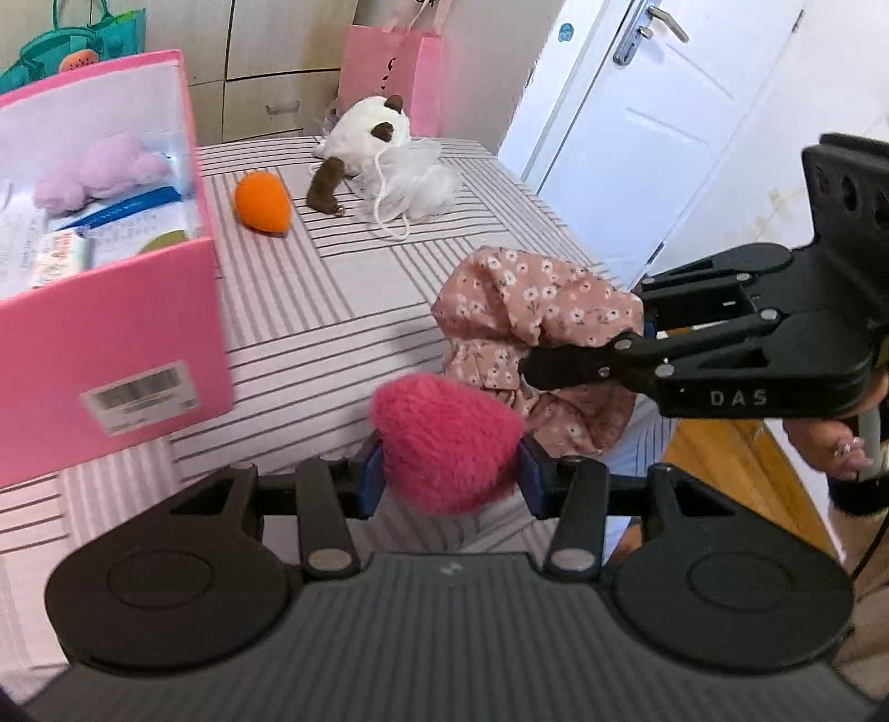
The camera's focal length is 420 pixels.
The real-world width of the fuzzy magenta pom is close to 46 mm.
